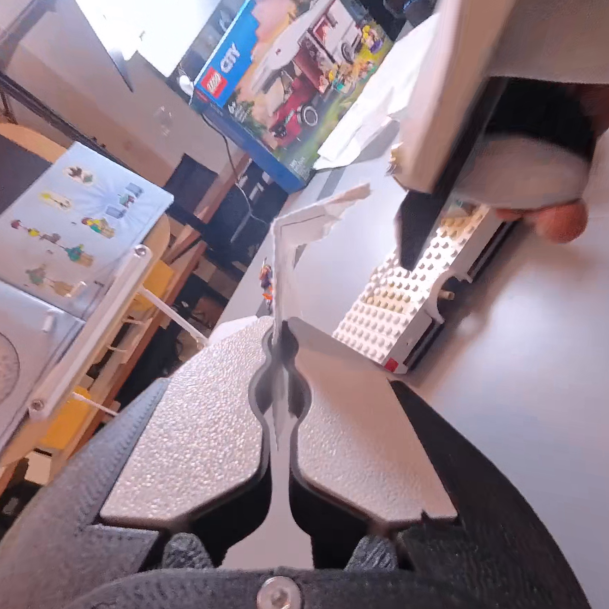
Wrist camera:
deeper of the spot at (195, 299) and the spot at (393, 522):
spot at (195, 299)
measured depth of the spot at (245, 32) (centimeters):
59.0
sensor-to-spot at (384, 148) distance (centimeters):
47.6
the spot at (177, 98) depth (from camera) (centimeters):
479.1
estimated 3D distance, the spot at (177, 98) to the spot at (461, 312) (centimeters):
545.2
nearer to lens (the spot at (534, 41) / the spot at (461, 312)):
spot at (534, 41)
